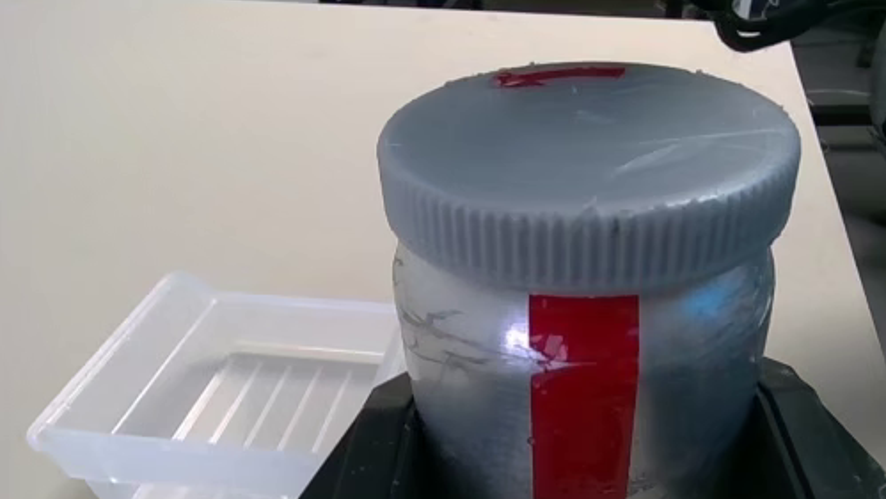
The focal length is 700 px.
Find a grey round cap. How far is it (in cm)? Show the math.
Pixel: (599, 178)
Edges: (382, 178), (794, 178)
Span in the image = 794 - 382 = 412 px
Physical span ≈ 4.7 cm
Distance from the camera = focal length · physical span / span in the image = 700 · 4.7 / 412 = 8.0 cm
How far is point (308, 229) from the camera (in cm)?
36.6
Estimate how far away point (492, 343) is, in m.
0.082
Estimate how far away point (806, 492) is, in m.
0.085
